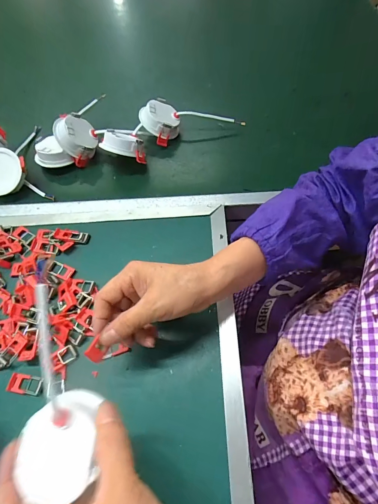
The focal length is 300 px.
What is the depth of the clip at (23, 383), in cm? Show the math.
Edges: (8, 382), (41, 387)
Real size ≈ 3.6 cm
Apparent size = √((41 - 8)² + (387 - 382)²) = 33 px
Distance from the camera = focal length · real size / apparent size = 300 · 3.6 / 33 = 32.7 cm
